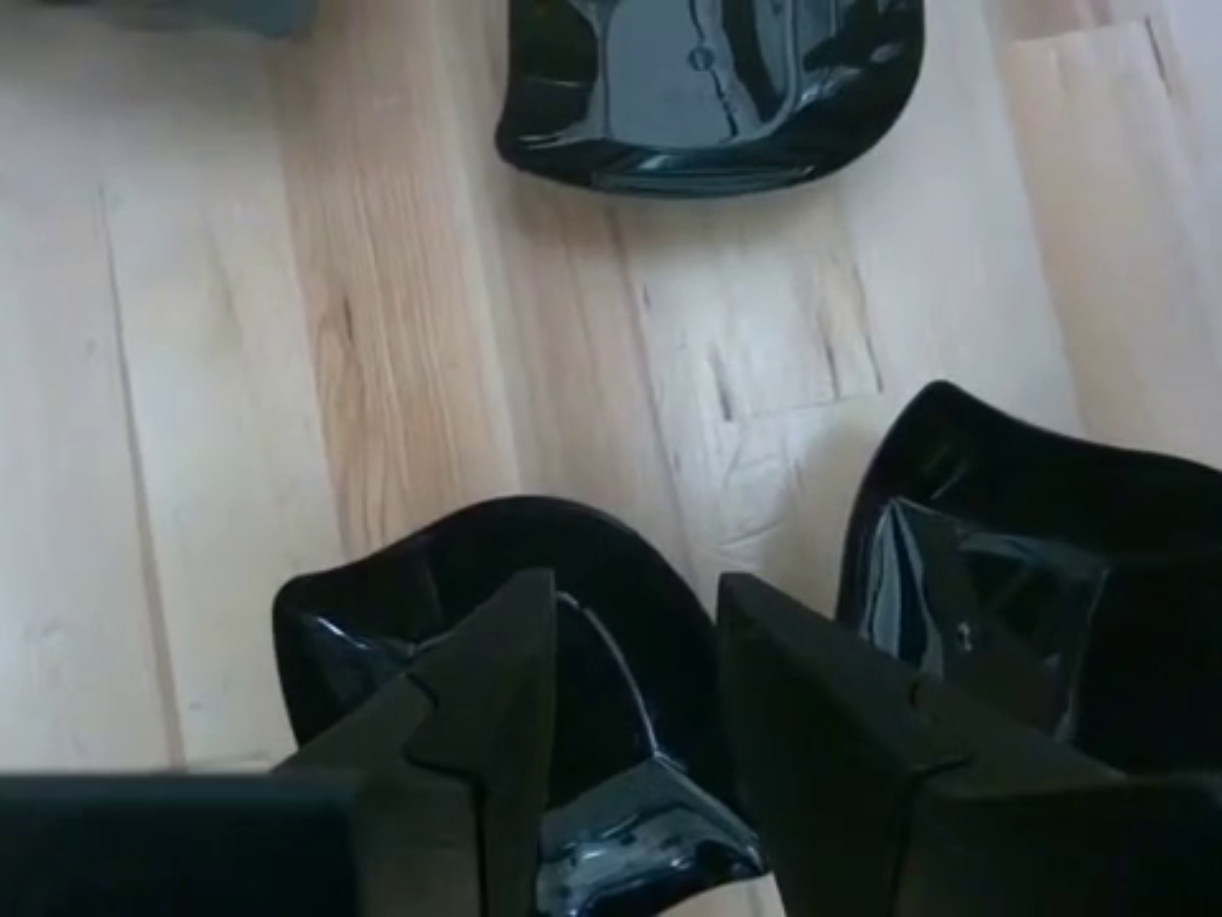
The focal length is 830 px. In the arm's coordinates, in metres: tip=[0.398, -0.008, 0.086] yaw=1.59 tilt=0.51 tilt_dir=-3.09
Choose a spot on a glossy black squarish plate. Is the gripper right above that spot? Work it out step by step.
Glossy black squarish plate: at (1075, 571)
Going straight down, the gripper lands at: (613, 599)
Offset right in the image ≈ 0.099 m
Offset up in the image ≈ 0.006 m
Image right, in the arm's axes = (cos(yaw), sin(yaw)) = (cos(1.59), sin(1.59)) = (-0.019, 1.000)
Image up, in the arm's axes = (-sin(yaw), cos(yaw)) = (-1.000, -0.019)
Move = offset right × image right + offset up × image up = 0.099 × (-0.019, 1.000) + 0.006 × (-1.000, -0.019) = (-0.008, 0.099) m
New position = tip + move = (0.398, -0.008) + (-0.008, 0.099) = (0.390, 0.091) m
Length of the move = √((-0.008)² + 0.099²) = 0.099 m
Lined up (within 0.02 m)? 0.099 ≥ 0.02, so no
